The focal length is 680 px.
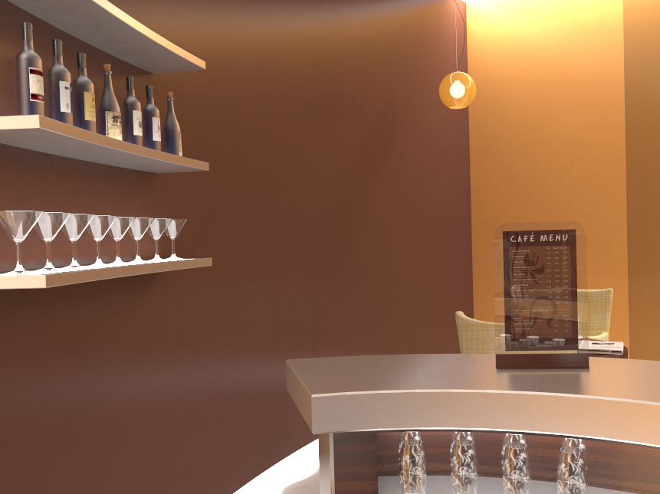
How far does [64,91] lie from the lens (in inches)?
84.1

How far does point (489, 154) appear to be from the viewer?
6696mm

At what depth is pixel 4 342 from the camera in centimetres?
206

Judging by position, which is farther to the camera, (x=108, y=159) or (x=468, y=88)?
(x=468, y=88)

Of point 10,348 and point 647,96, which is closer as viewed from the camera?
point 10,348

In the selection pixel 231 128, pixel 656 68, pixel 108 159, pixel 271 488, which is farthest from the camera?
pixel 656 68

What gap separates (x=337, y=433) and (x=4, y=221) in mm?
1069

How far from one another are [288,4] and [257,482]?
3.03 meters

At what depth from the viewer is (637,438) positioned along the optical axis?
151cm

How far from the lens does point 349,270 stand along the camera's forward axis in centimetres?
510

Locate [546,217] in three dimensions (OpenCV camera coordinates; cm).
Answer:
(204, -27, 635)

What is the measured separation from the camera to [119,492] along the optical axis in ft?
8.94

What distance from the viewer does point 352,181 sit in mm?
5154

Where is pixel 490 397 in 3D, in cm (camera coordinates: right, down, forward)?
(39, 37, 165)

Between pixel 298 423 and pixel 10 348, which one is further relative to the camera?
pixel 298 423

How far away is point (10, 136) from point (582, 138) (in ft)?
17.3

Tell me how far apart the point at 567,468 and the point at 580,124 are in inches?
202

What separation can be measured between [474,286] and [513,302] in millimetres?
5022

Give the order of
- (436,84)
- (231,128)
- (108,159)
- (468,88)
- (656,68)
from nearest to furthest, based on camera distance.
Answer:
(108,159) → (231,128) → (468,88) → (656,68) → (436,84)

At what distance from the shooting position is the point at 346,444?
1.75 meters

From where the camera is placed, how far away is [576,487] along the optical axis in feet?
5.10

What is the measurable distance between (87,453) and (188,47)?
1.96 metres

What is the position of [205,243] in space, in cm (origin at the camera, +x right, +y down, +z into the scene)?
(-64, -2, 351)
